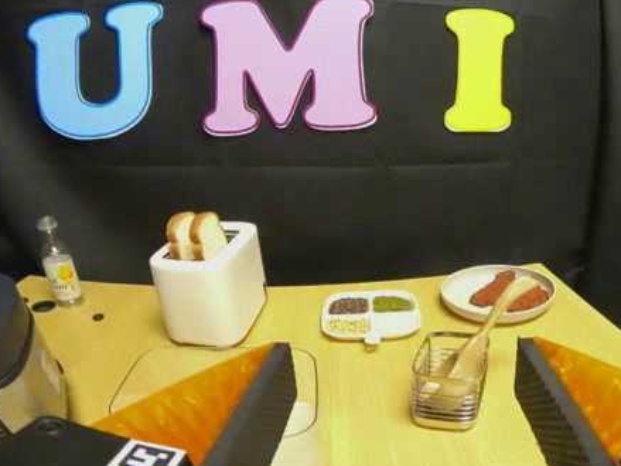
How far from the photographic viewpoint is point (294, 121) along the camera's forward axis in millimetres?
906

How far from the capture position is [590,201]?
3.429ft

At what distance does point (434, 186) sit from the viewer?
98.2 centimetres

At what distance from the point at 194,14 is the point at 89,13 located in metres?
0.251

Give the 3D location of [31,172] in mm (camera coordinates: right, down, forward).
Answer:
(-654, -115, 896)

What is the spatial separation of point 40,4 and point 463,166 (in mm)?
1084

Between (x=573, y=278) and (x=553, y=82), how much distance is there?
62.6 cm

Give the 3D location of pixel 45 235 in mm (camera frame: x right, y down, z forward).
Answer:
(-534, 36, 798)

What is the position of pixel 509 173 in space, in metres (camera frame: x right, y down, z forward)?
(0.473, -0.151, 0.991)

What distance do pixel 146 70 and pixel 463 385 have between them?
33.60 inches

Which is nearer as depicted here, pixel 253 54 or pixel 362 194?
pixel 253 54

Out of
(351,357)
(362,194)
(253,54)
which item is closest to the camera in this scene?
(351,357)

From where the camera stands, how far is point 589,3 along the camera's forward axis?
33.91 inches

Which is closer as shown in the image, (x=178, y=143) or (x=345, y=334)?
(x=345, y=334)

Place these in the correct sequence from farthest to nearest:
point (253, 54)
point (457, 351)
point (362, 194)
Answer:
point (362, 194) → point (253, 54) → point (457, 351)

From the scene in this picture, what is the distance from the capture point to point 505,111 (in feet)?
3.080

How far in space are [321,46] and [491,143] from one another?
18.32 inches

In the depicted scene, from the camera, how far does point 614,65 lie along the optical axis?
0.889m

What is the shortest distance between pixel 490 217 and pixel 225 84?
27.48 inches

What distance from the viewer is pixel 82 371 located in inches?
24.54

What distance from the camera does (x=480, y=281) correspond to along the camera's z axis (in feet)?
2.761

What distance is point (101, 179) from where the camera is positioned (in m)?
0.917

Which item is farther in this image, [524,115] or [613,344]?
[524,115]
